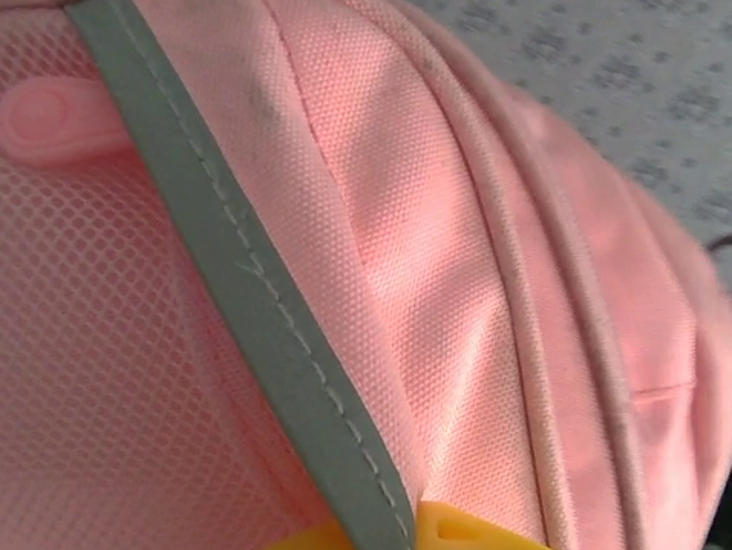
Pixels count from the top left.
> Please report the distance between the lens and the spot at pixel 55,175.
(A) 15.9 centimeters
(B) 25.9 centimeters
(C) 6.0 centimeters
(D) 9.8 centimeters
D
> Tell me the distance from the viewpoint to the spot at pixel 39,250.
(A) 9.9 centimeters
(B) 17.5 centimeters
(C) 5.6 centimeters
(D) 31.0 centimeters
A
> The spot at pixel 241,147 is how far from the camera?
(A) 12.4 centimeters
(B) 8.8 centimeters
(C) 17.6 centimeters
B
